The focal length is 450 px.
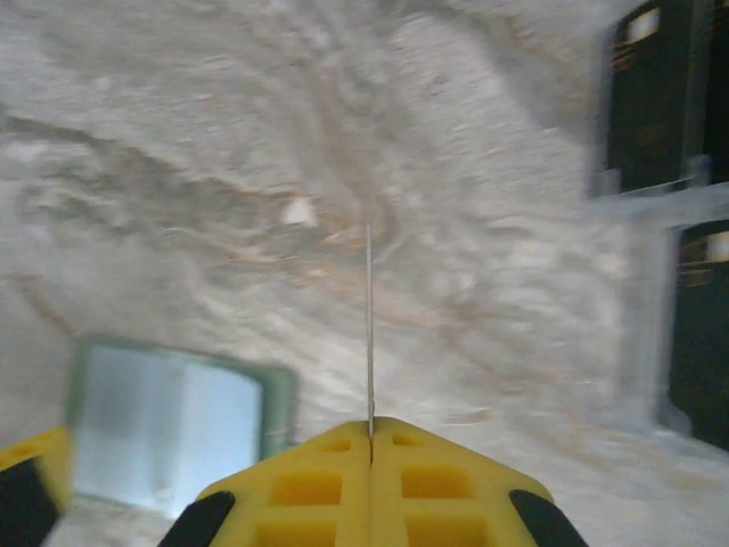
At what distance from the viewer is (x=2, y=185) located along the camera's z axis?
1.076 feet

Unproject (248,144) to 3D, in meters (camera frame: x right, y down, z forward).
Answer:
(-0.073, -0.081, 0.275)

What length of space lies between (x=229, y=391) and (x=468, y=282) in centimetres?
15.7

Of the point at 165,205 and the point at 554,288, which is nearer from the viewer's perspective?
the point at 554,288

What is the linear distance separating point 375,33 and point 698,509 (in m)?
0.294

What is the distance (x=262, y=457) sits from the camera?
0.263m

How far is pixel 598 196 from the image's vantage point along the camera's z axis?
0.726 ft

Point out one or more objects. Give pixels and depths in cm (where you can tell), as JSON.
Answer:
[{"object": "card holder", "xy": [653, 274], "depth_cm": 21.2}, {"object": "credit card", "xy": [370, 319]}]

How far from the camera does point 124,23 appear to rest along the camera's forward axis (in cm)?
30.4

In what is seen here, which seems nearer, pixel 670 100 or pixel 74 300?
pixel 670 100

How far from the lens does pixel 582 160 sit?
0.735 feet

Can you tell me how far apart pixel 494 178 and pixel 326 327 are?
12.4cm

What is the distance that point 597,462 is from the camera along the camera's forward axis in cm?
21.7

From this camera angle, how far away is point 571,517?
219 millimetres

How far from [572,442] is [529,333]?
0.058 meters

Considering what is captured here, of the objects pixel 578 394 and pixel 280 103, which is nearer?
pixel 578 394

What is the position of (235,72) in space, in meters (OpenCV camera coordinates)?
(-0.083, -0.128, 0.280)

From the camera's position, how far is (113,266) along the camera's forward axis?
0.979ft
